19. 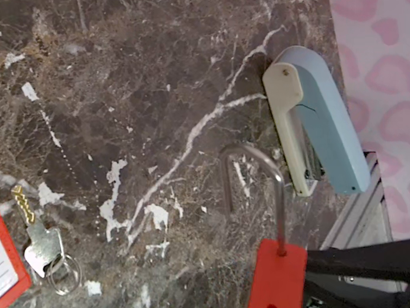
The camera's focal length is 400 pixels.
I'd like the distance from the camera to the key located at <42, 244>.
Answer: Around 21.5 centimeters.
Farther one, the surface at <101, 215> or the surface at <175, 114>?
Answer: The surface at <175, 114>.
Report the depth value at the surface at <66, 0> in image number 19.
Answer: Around 22.7 centimeters.
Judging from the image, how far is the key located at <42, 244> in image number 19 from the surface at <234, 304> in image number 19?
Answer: Around 21.6 centimeters.
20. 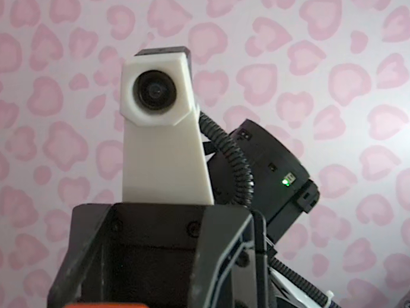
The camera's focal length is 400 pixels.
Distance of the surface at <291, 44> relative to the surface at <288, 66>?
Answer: Around 3.7 centimeters.
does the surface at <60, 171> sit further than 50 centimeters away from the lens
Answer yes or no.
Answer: Yes.
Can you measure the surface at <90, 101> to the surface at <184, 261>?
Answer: Around 56.5 centimeters.
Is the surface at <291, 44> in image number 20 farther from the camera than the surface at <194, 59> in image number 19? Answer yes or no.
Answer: Yes.
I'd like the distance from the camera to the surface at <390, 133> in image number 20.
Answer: Around 80.3 centimeters.
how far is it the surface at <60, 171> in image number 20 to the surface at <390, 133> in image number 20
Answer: Around 59.5 centimeters.
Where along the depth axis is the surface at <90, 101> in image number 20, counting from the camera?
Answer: Around 71.7 centimeters.
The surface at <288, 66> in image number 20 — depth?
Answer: Around 76.6 centimeters.
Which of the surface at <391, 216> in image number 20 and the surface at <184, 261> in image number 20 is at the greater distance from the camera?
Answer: The surface at <391, 216> in image number 20.
